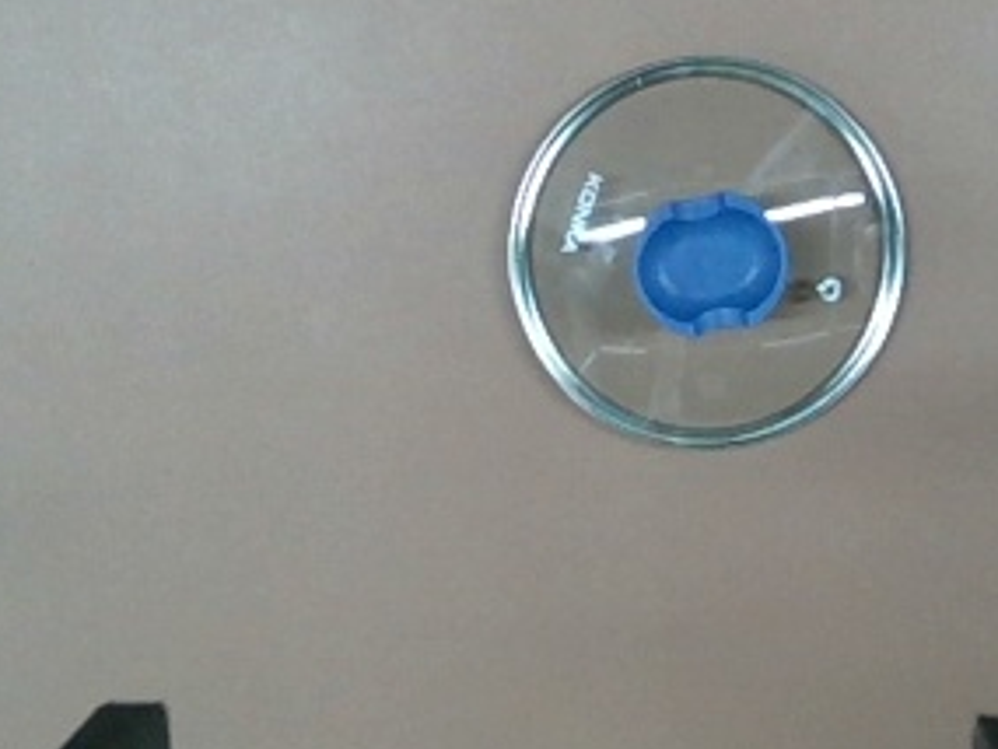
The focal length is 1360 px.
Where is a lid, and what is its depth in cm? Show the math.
Location: (705, 232)
Endpoints: (509, 253), (905, 253)
Span in pixels = 905 − 509 = 396 px
Physical span ≈ 17.4 cm
Depth = focal length × physical span / span in pixels = 1360 × 17.4 / 396 = 59.8 cm
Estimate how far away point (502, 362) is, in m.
0.604
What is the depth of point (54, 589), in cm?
60.9
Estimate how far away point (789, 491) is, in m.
0.611
